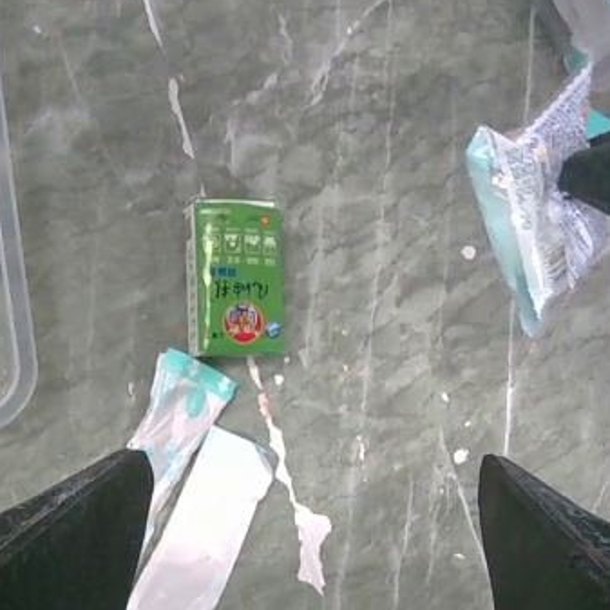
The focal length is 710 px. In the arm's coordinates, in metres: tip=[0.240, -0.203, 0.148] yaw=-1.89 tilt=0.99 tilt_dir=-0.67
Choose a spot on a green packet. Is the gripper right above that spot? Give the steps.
Green packet: at (236, 234)
Spot straight below the gripper: (186, 445)
Error right in the picture ≈ 0.013 m
Error up in the picture ≈ 0.077 m
Picture right, in the arm's axes = (cos(yaw), sin(yaw)) = (cos(-1.89), sin(-1.89)) = (-0.314, -0.949)
Picture up, in the arm's axes = (-sin(yaw), cos(yaw)) = (0.949, -0.314)
Move = error right × picture right + error up × picture up = 0.013 × (-0.314, -0.949) + 0.077 × (0.949, -0.314) = (0.069, -0.037) m
Target = tip + move = (0.240, -0.203) + (0.069, -0.037) = (0.309, -0.240) m
Length of the move = √(0.069² + (-0.037)²) = 0.078 m
Lined up (within 0.02 m)? 0.078 ≥ 0.02, so no
